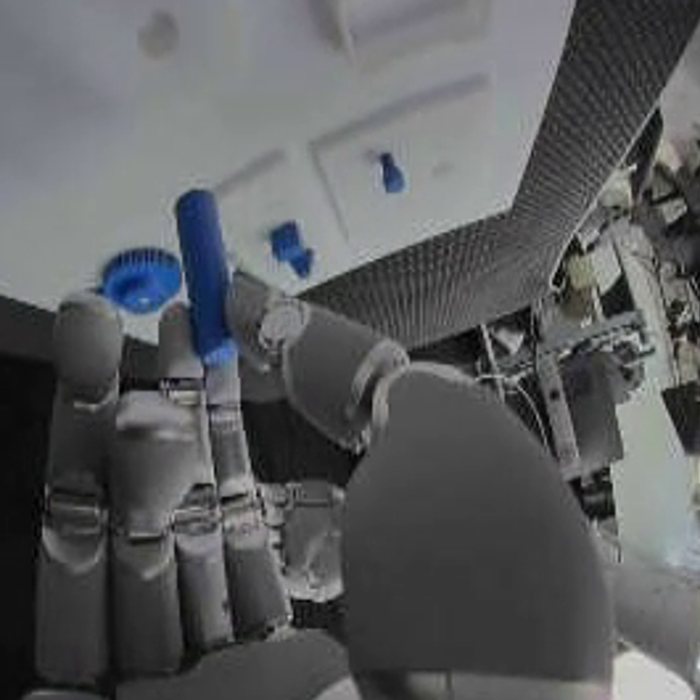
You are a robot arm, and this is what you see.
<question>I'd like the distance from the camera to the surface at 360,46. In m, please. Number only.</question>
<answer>0.153</answer>
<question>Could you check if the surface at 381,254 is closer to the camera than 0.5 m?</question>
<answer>Yes</answer>
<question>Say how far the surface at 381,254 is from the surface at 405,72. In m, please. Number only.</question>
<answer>0.185</answer>
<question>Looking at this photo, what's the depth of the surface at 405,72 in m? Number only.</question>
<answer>0.173</answer>
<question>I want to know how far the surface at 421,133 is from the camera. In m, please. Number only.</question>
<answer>0.212</answer>
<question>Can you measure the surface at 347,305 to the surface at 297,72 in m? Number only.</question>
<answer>0.296</answer>
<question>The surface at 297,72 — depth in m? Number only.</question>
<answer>0.156</answer>
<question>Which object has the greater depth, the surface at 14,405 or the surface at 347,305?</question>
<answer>surface at 347,305</answer>
